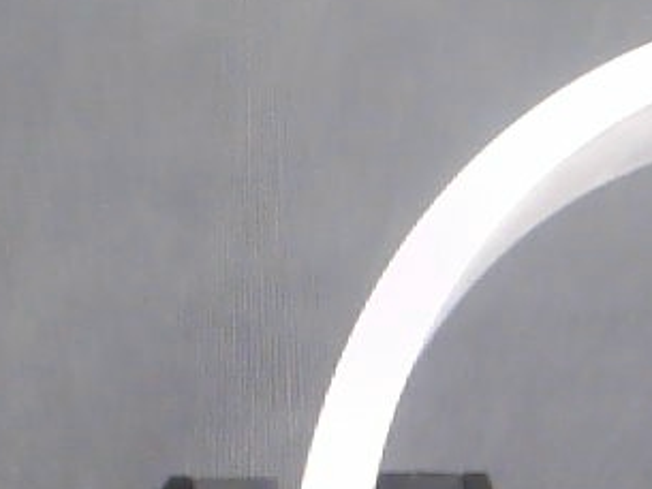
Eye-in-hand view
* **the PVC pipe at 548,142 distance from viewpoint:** 0.17 m
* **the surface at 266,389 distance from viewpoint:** 0.43 m
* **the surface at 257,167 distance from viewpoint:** 0.53 m
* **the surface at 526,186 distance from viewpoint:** 0.16 m
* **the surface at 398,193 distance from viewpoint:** 0.51 m
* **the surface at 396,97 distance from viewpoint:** 0.57 m
